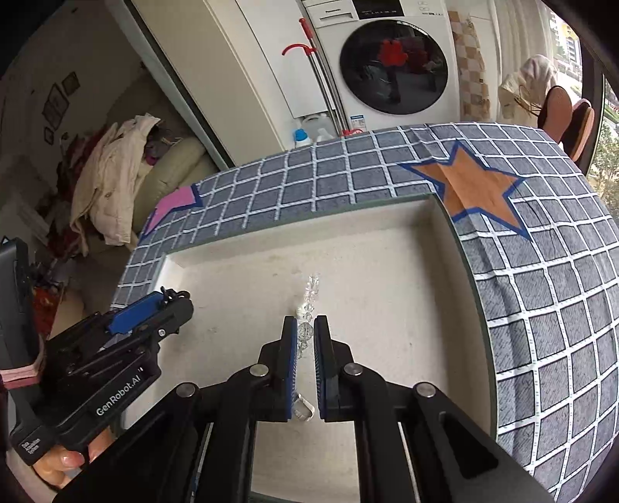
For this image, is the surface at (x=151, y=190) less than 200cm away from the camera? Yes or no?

yes

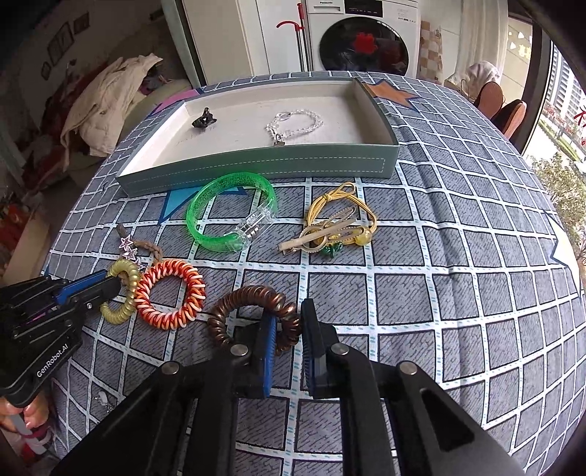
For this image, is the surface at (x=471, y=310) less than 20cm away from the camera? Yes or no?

yes

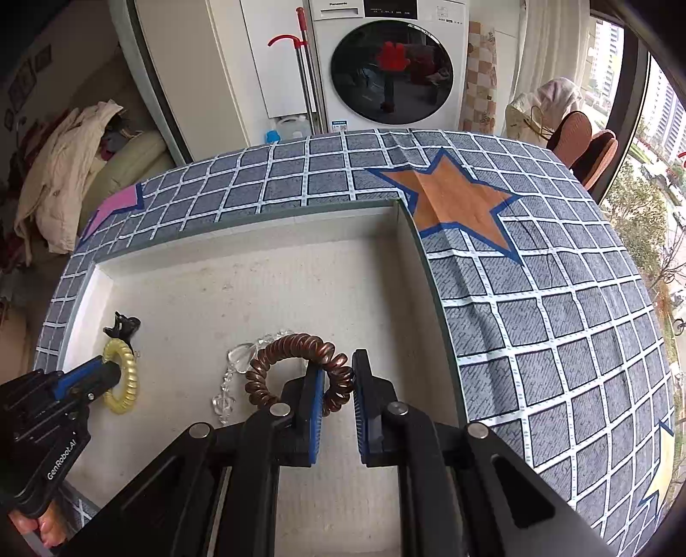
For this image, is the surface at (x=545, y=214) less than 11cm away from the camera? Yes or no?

no

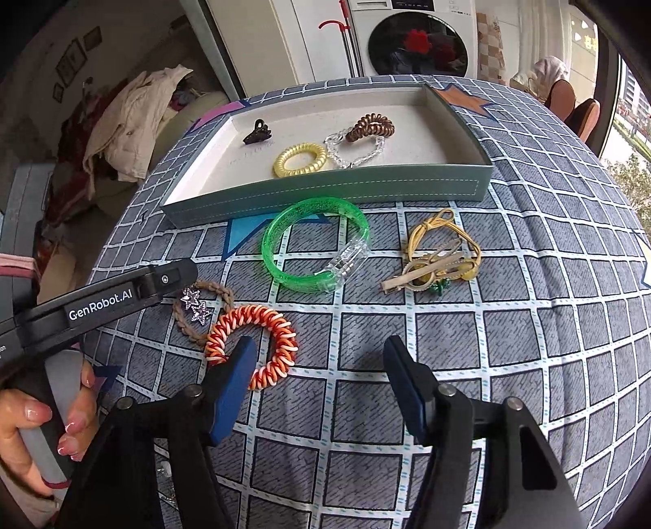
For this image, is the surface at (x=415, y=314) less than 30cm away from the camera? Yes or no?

yes

